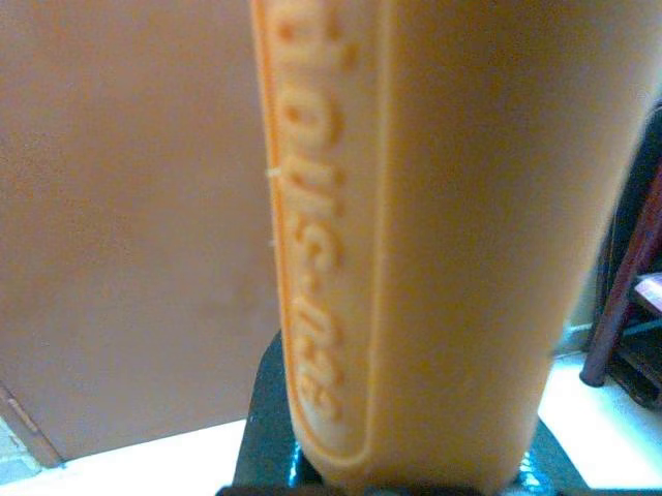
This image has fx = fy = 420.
### For this image, determine the depth of point [344, 400].
6.8 centimetres.

### For this image, determine the depth of point [373, 475].
7.0 centimetres.

### For this image, determine the depth of point [26, 380].
82.9 centimetres.

### For this image, determine the depth of point [23, 141].
60.3 centimetres.

### For this image, determine the depth of point [73, 186].
65.1 centimetres.

### For this image, determine the depth of point [569, 236].
5.3 centimetres.

